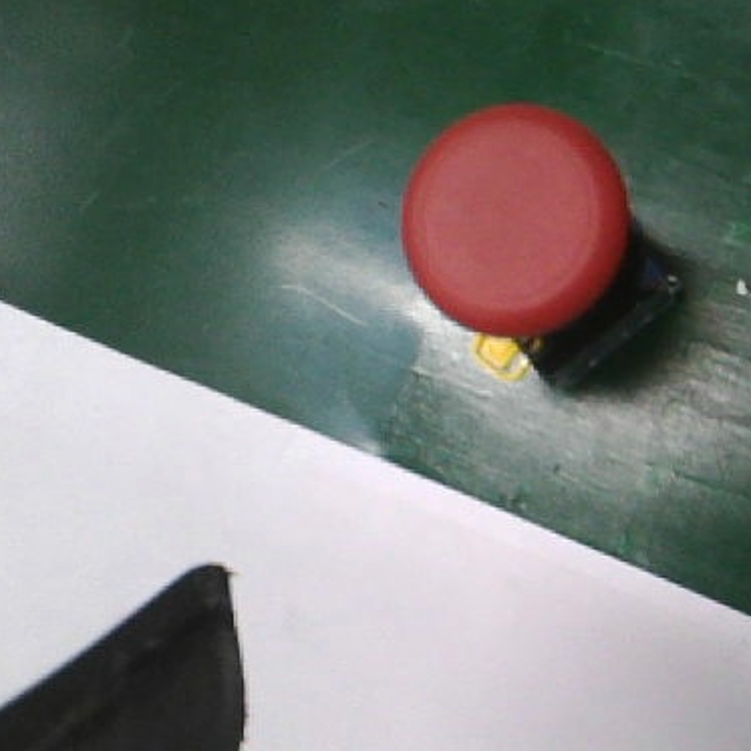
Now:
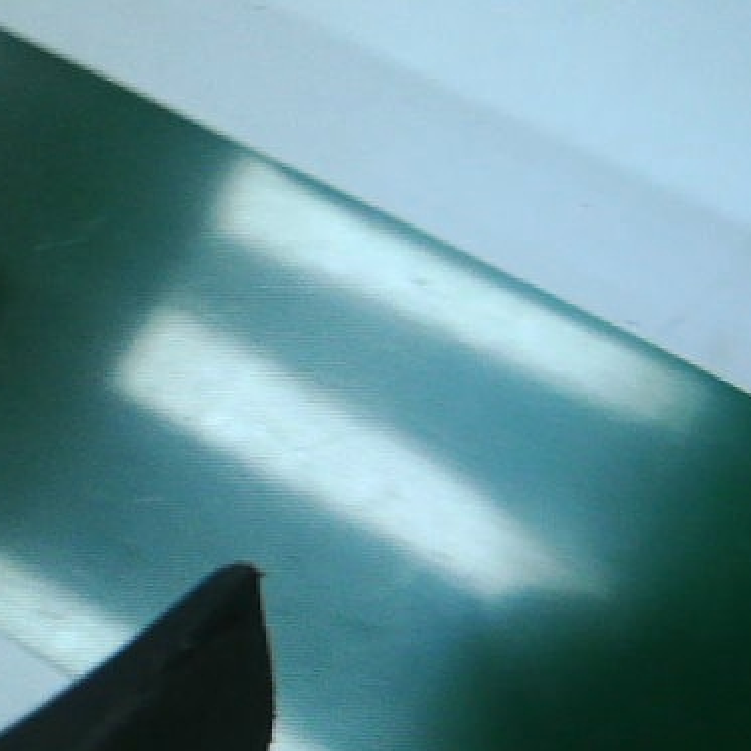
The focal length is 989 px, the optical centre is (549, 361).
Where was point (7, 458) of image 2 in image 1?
[142, 201]
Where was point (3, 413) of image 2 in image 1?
[129, 158]
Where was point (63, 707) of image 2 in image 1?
on the gripper
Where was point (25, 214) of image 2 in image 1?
out of view
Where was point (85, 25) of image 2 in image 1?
out of view
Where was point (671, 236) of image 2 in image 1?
out of view
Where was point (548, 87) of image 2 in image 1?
out of view
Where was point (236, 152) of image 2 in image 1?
out of view
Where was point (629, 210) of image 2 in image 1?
out of view
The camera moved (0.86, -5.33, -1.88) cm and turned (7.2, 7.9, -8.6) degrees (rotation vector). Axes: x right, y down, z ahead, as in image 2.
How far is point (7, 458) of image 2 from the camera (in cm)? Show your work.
In image 1: (142, 201)
Lens distortion: small
Corrected for the turn = (142, 201) rotated by (-7.2, -7.9, 8.6) degrees = (2, 248)
Disparity in y = 248 − 458 = -210 px
Pixels from centre = 248 − 361 = -113 px
Depth = (focal length × move down − pixels from centre × move ahead) / disparity = (989 × (-5.33) − (-113) × (-1.88)) / (-210) = (-5271.37 − 212.44) / (-210) = -5483.81 / (-210) = 26.1 cm
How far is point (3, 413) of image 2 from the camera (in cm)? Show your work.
In image 1: (129, 158)
Lens distortion: small
Corrected for the turn = (129, 158) rotated by (-7.2, -7.9, 8.6) degrees = (-2, 202)
Disparity in y = 202 − 413 = -211 px
Pixels from centre = 202 − 361 = -159 px
Depth = (focal length × move down − pixels from centre × move ahead) / disparity = (989 × (-5.33) − (-159) × (-1.88)) / (-211) = (-5271.37 − 298.92) / (-211) = -5570.29 / (-211) = 26.4 cm
